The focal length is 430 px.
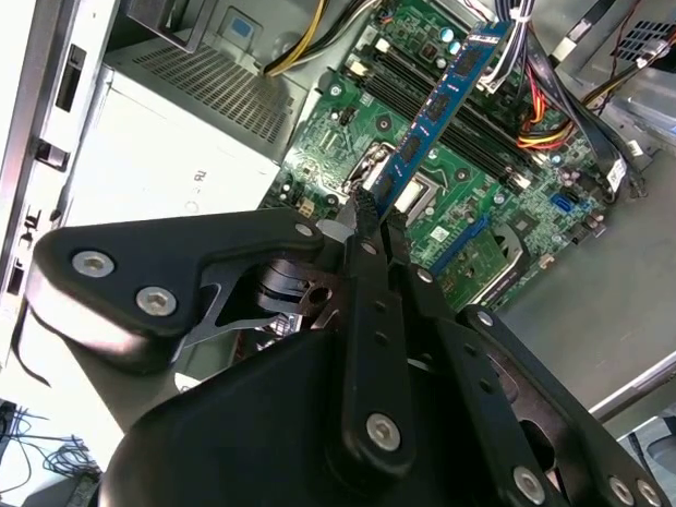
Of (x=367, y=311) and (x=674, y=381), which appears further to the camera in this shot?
(x=674, y=381)

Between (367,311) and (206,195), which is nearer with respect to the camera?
(367,311)

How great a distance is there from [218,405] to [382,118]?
28.8 cm

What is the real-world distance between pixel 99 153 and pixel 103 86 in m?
0.030

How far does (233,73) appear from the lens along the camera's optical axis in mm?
260

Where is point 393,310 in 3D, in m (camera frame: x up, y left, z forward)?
(-0.012, -0.012, 0.095)

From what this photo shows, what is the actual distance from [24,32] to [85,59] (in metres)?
0.019

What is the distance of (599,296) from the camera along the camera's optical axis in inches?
12.78

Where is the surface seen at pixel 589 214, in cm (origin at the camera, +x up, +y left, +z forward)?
(3.2, -20.6, 35.2)

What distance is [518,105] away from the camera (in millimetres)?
297

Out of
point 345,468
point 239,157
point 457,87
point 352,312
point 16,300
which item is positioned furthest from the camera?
point 16,300

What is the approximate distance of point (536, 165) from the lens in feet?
1.027

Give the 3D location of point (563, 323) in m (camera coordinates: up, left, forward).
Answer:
(-0.056, -0.180, 0.344)

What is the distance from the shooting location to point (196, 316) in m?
0.076

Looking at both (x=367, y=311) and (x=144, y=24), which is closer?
(x=367, y=311)

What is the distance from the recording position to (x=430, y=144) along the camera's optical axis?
0.151 meters

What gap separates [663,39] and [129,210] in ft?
0.977

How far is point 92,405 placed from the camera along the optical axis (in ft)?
0.217

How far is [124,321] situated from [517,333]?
0.375m

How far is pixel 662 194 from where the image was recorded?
0.314 meters

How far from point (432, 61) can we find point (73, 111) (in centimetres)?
22.0

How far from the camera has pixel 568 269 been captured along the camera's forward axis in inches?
14.22

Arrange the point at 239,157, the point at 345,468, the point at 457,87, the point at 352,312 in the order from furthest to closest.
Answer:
the point at 239,157 → the point at 457,87 → the point at 352,312 → the point at 345,468
